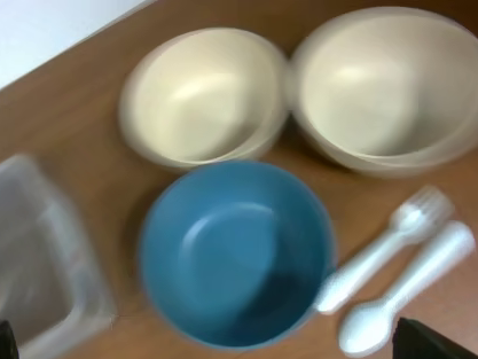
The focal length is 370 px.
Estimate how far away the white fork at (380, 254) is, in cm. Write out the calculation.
Physical size ≈ 16.5 cm
Edge pixels: (323, 312), (442, 194)
Size in the image = √((442 − 323)² + (312 − 194)²) = 168 px
Distance = focal length × physical size ÷ size in the image = 370 × 16.5 ÷ 168 = 36.3 cm
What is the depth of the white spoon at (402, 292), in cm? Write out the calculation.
Physical size ≈ 16.4 cm
Edge pixels: (343, 352), (468, 227)
Size in the image = √((468 − 343)² + (352 − 227)²) = 177 px
Distance = focal length × physical size ÷ size in the image = 370 × 16.4 ÷ 177 = 34.3 cm
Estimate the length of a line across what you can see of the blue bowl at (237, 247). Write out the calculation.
Physical size ≈ 16.7 cm
Edge pixels: (169, 322), (304, 186)
Size in the image = √((304 − 169)² + (322 − 186)²) = 192 px
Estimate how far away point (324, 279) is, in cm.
31.3
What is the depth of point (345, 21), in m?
0.377
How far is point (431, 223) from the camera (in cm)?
35.0
